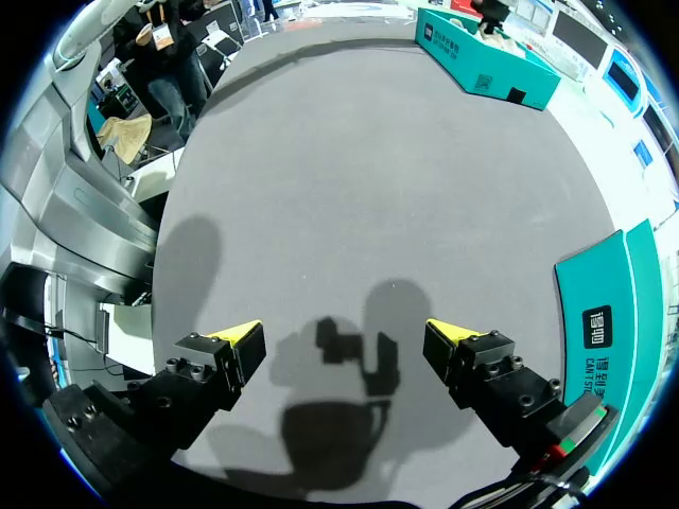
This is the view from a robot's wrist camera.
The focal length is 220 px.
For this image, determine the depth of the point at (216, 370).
6.1 cm

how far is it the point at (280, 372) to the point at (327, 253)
14.8 cm

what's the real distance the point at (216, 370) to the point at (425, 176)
30.8 cm

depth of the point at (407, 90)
36.6 cm

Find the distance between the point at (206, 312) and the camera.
23.9 cm

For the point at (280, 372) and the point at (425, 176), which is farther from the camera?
the point at (425, 176)

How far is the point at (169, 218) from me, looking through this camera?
29.4 cm

